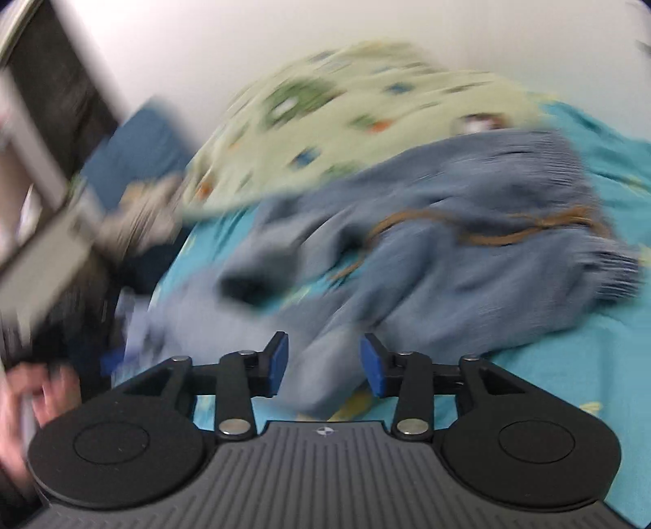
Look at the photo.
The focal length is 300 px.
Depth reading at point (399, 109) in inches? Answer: 21.3
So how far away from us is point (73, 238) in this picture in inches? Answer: 26.3
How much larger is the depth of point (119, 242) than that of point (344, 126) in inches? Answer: 14.1
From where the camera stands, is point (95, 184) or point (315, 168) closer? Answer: point (315, 168)
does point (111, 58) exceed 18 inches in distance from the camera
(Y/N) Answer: Y
